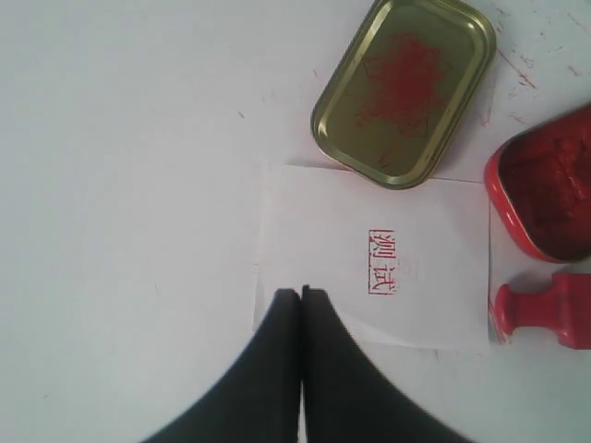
The white paper near (x=320, y=214) sits 0.29 metres from the camera.
Judging from the image, the red stamp near (x=382, y=283) is about 0.04 metres long.
The direct distance between the white paper near (x=320, y=214) and the red tin near (x=538, y=174) works out to 0.14 metres.
The red tin near (x=538, y=174) sits 0.28 metres from the camera.
